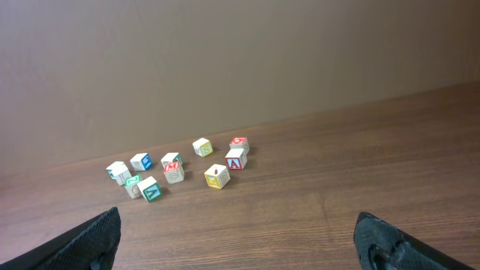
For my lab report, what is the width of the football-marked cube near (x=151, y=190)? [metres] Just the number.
0.032
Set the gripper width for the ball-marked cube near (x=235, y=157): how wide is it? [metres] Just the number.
0.039
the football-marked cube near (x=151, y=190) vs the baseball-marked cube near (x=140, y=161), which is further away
baseball-marked cube
